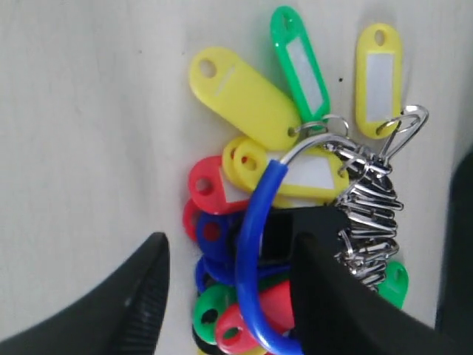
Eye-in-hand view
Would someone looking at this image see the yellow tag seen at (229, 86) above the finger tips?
Yes.
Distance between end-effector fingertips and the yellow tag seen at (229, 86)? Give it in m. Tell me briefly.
The distance from the fingertips to the yellow tag seen at (229, 86) is 0.058 m.
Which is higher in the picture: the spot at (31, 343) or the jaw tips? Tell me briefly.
The jaw tips are higher in the picture.
